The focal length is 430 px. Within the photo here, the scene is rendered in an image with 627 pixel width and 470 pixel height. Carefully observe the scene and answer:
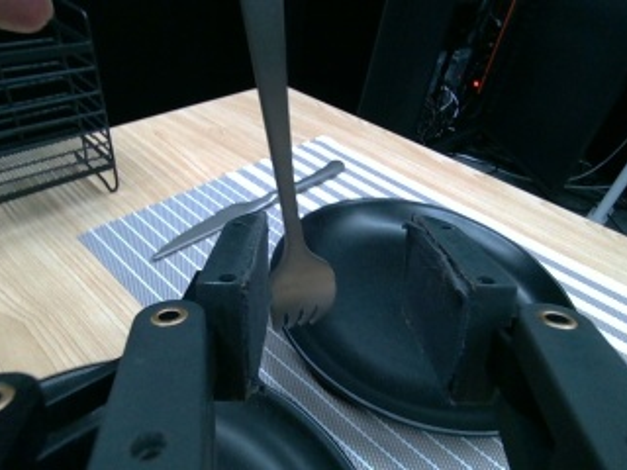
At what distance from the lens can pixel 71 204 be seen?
360mm

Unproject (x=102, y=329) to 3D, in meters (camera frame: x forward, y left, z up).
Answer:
(0.266, 0.134, -0.060)

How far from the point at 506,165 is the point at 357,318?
183.6cm

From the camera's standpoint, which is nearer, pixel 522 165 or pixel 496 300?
pixel 496 300

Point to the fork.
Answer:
[285,177]

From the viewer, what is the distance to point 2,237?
1.042 ft

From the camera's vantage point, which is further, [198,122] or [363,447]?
[198,122]

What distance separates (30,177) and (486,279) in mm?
421

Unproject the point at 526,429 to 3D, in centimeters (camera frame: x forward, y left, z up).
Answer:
(6.5, -3.2, -2.9)

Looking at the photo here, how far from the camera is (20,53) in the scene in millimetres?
279

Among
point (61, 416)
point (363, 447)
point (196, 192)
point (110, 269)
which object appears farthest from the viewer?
point (196, 192)

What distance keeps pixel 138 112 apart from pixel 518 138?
141.9cm

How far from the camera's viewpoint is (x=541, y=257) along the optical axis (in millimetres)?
381

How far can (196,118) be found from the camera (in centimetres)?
51.8

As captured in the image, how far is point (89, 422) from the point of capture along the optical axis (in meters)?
0.060

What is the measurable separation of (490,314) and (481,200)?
39.9cm

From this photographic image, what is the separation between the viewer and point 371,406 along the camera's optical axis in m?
0.218

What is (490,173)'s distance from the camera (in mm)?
1817
